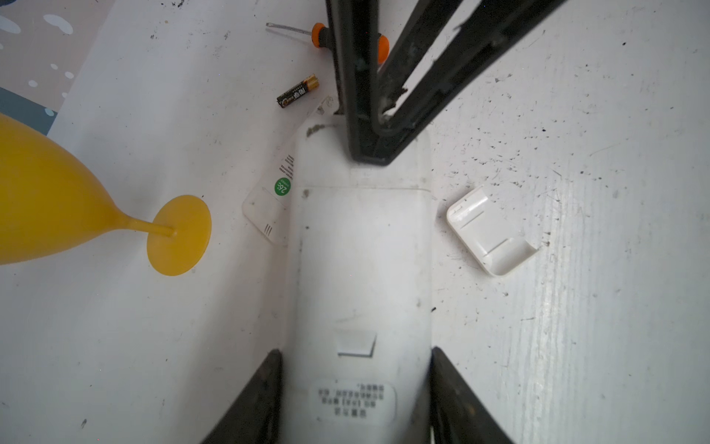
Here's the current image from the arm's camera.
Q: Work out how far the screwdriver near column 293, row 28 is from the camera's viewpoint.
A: 268 mm.
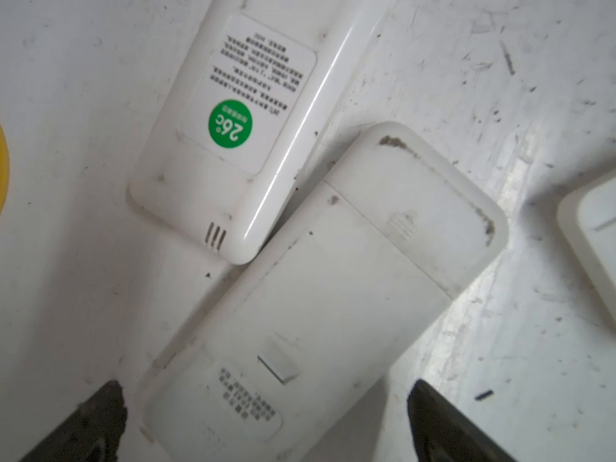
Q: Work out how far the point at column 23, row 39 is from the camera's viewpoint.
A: 110 mm.
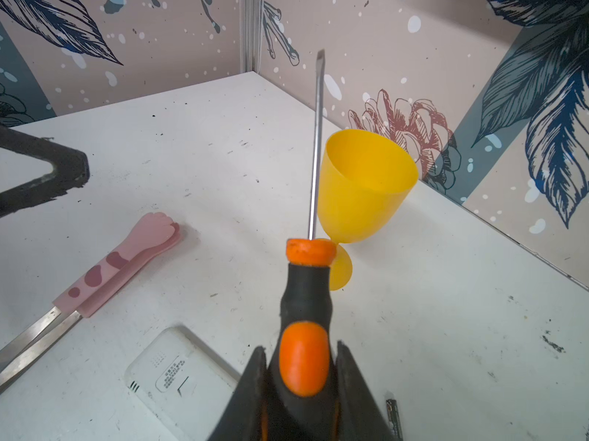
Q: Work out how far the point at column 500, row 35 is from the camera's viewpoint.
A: 355 mm.
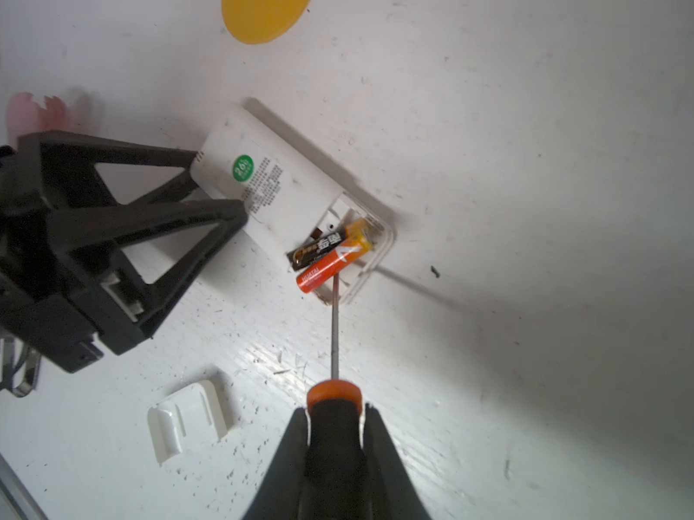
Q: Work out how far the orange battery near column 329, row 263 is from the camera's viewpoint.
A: 140 mm.
